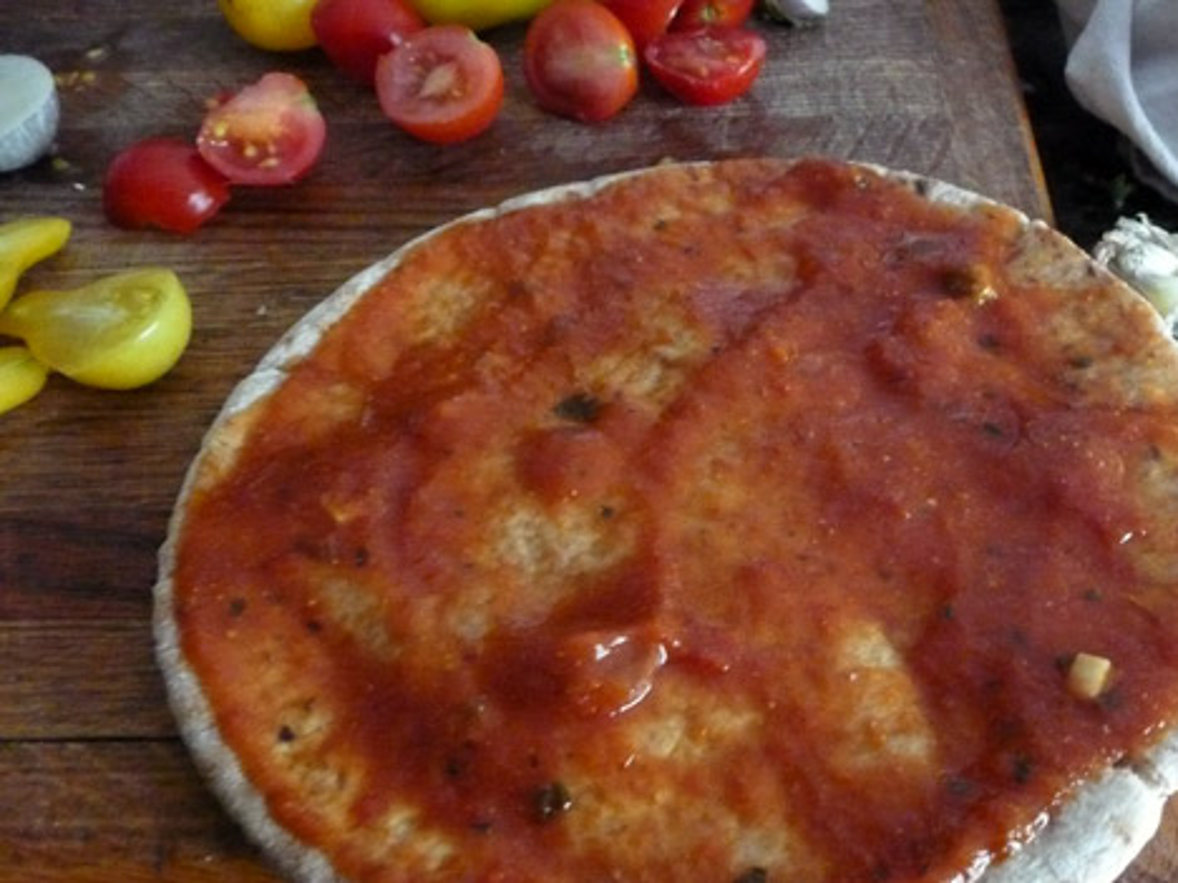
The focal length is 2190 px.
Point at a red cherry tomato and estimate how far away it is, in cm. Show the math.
Location: (265, 132)
Opposite edges: (202, 157), (318, 111)
Size in the image = √((318 − 202)² + (157 − 111)²) = 125 px
Physical size ≈ 3.4 cm
Distance = focal length × physical size ÷ size in the image = 2190 × 3.4 ÷ 125 = 59.6 cm
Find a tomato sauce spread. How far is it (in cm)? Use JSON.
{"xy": [706, 562], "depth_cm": 49.5}
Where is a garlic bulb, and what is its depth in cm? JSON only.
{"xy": [1176, 295], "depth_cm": 56.7}
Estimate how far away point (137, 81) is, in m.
0.647
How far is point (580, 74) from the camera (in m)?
0.624
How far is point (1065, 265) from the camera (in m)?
0.553
